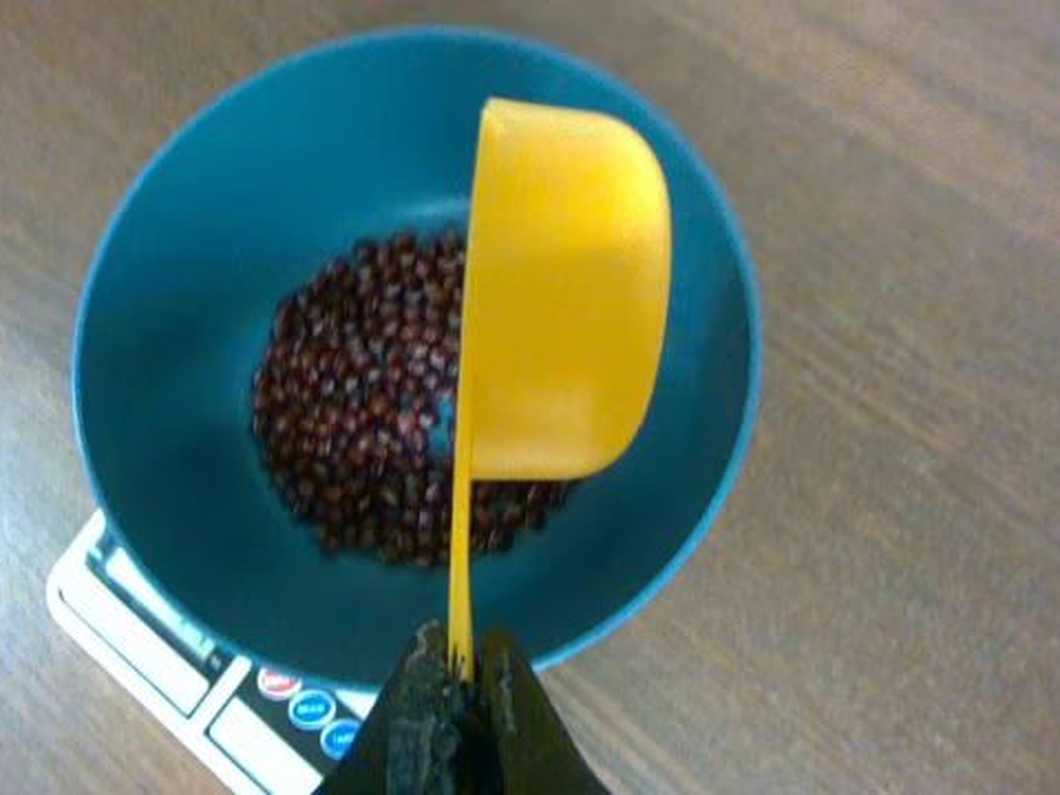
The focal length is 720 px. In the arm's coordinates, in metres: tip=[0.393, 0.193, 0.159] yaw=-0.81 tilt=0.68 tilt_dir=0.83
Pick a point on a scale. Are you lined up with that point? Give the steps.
Scale: pixel (266, 727)
Spot straight below the gripper: (499, 610)
Offset right in the image ~ -0.078 m
Offset up in the image ~ -0.038 m
Image right, in the arm's axes = (cos(yaw), sin(yaw)) = (cos(-0.81), sin(-0.81)) = (0.689, -0.724)
Image up, in the arm's axes = (-sin(yaw), cos(yaw)) = (0.724, 0.689)
Move = offset right * image right + offset up * image up = -0.078 * (0.689, -0.724) + (-0.038) * (0.724, 0.689) = (-0.081, 0.030) m
Target = tip + move = (0.393, 0.193) + (-0.081, 0.030) = (0.312, 0.223) m
Distance to move = sqrt((-0.081)**2 + 0.030**2) = 0.086 m
Lined up (within 0.02 m)? 0.086 >= 0.02, so no
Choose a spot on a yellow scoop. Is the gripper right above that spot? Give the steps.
Yellow scoop: pixel (570, 206)
Spot straight below the gripper: (499, 610)
Offset right in the image ~ 0.015 m
Offset up in the image ~ 0.066 m
Image right, in the arm's axes = (cos(yaw), sin(yaw)) = (cos(-0.81), sin(-0.81)) = (0.689, -0.724)
Image up, in the arm's axes = (-sin(yaw), cos(yaw)) = (0.724, 0.689)
Move = offset right * image right + offset up * image up = 0.015 * (0.689, -0.724) + 0.066 * (0.724, 0.689) = (0.058, 0.035) m
Target = tip + move = (0.393, 0.193) + (0.058, 0.035) = (0.451, 0.228) m
Distance to move = sqrt(0.058**2 + 0.035**2) = 0.068 m
Lined up (within 0.02 m)? 0.068 >= 0.02, so no
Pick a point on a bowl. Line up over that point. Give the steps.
Bowl: pixel (325, 157)
Spot straight below the gripper: (499, 610)
Offset right in the image ~ -0.052 m
Offset up in the image ~ 0.137 m
Image right, in the arm's axes = (cos(yaw), sin(yaw)) = (cos(-0.81), sin(-0.81)) = (0.689, -0.724)
Image up, in the arm's axes = (-sin(yaw), cos(yaw)) = (0.724, 0.689)
Move = offset right * image right + offset up * image up = -0.052 * (0.689, -0.724) + 0.137 * (0.724, 0.689) = (0.063, 0.132) m
Target = tip + move = (0.393, 0.193) + (0.063, 0.132) = (0.456, 0.325) m
Distance to move = sqrt(0.063**2 + 0.132**2) = 0.146 m
Lined up before moving (within 0.02 m)? 0.146 >= 0.02, so no
